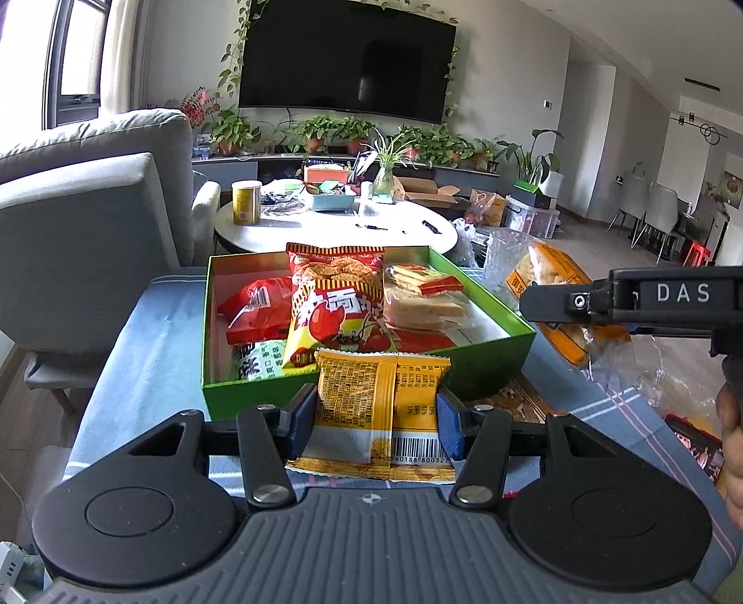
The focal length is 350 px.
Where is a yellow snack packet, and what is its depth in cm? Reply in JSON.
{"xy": [375, 414], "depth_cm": 12.8}
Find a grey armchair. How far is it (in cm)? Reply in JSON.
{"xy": [101, 213], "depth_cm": 36.8}
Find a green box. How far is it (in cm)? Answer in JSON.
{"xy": [481, 370], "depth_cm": 27.3}
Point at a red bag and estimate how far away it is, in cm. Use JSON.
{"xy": [259, 313], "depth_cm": 28.3}
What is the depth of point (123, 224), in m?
0.400
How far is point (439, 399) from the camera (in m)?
0.127
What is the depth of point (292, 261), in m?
0.300
